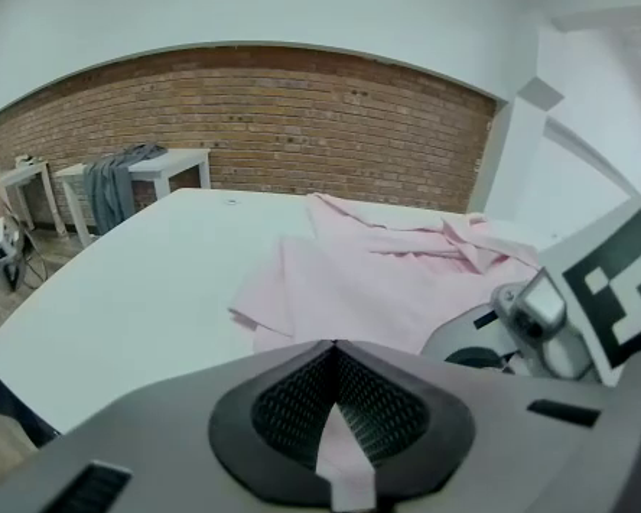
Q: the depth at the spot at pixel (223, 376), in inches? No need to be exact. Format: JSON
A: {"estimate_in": 3}
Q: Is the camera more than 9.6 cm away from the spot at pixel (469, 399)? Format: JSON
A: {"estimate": false}
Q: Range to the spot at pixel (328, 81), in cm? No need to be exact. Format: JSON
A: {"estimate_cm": 113}
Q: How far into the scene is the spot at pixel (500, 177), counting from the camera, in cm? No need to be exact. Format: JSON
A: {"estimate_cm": 128}
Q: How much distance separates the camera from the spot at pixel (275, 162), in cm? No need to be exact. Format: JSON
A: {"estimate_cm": 139}
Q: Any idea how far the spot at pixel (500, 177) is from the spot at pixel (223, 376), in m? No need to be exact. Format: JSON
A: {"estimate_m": 1.95}
